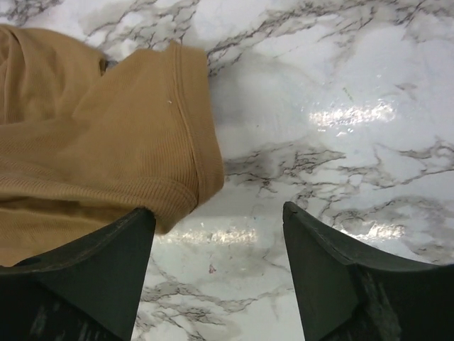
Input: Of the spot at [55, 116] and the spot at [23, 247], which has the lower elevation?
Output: spot at [55, 116]
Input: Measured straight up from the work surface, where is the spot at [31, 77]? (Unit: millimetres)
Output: 19
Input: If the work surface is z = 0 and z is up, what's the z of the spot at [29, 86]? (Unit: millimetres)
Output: 21
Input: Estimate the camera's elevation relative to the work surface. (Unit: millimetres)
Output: 238
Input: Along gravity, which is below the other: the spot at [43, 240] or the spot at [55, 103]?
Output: spot at [55, 103]
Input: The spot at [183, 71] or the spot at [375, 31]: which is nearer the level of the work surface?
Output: spot at [375, 31]
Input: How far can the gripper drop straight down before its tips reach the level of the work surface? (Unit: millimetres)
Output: 96
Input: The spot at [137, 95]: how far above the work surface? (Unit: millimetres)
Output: 27
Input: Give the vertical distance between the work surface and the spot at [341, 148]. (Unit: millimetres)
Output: 0
